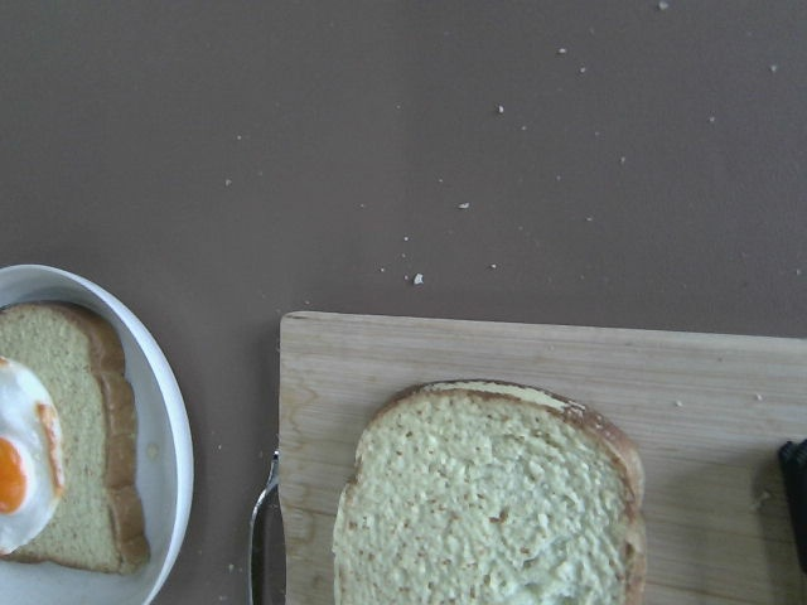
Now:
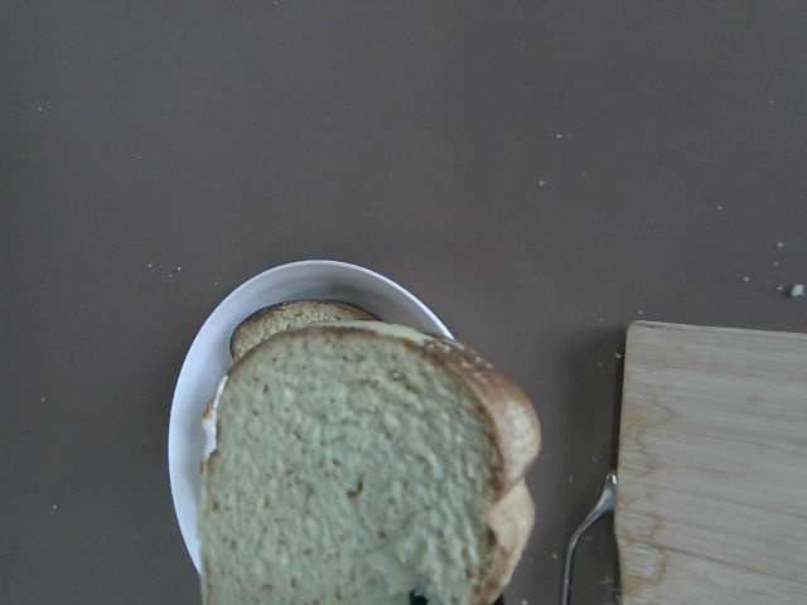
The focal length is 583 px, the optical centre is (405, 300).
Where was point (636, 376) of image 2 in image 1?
[288, 363]
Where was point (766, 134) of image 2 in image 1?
[394, 137]
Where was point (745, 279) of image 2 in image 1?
[382, 269]
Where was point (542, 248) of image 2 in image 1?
[231, 244]
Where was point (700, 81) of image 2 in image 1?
[344, 86]
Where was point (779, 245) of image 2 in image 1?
[406, 238]
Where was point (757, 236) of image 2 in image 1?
[389, 231]
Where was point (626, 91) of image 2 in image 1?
[289, 94]
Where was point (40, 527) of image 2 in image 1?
out of view
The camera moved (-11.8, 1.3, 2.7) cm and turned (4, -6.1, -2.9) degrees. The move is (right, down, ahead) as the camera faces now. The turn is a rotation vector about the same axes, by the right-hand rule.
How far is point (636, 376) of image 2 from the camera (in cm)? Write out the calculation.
Match in image 1: (288, 363)
Lens distortion: small
Corrected for the turn = (288, 363) rotated by (-4, 6.1, 2.9) degrees = (347, 399)
Disparity in x = 347 - 636 = -289 px
Pixels from centre = 347 - 405 = -58 px
Depth = (focal length · move right - pixels from centre · move ahead) / disparity = (583 · (-11.8) - (-58) · 2.7) / (-289) = (-6879.4 - (-156.6)) / (-289) = -6722.8 / (-289) = 23.3 cm
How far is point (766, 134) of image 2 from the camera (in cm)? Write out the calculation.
Match in image 1: (394, 137)
Lens distortion: small
Corrected for the turn = (394, 137) rotated by (-4, 6.1, 2.9) degrees = (463, 181)
Disparity in x = 463 - 766 = -303 px
Pixels from centre = 463 - 405 = 58 px
Depth = (focal length · move right - pixels from centre · move ahead) / disparity = (583 · (-11.8) - 58 · 2.7) / (-303) = (-6879.4 - 156.6) / (-303) = -7036 / (-303) = 23.2 cm
